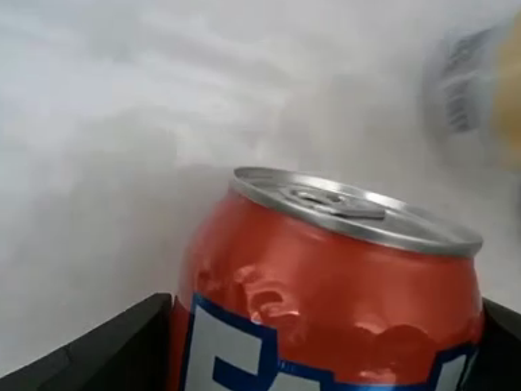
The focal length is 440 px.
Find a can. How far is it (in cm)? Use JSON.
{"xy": [328, 317], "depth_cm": 6.8}
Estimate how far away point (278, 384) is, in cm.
7.0
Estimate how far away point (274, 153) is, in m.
0.136
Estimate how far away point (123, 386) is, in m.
0.076
